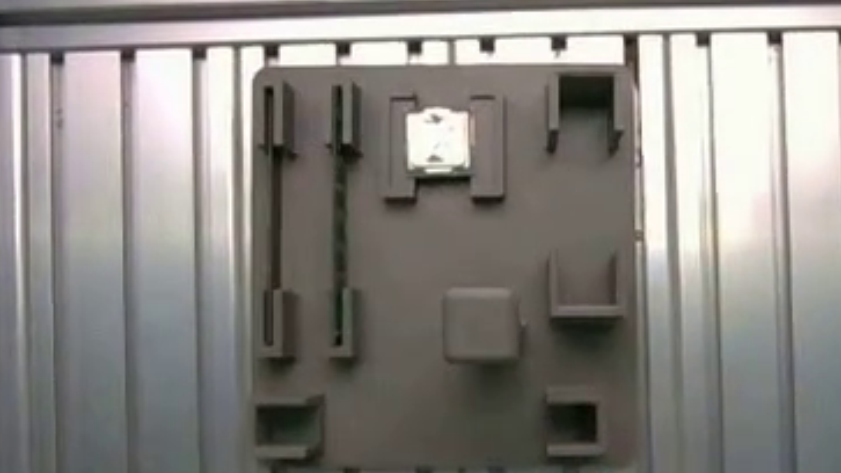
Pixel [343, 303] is 3 centimeters above the table.
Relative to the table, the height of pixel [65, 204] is 0 centimeters.
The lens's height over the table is 50 centimeters.
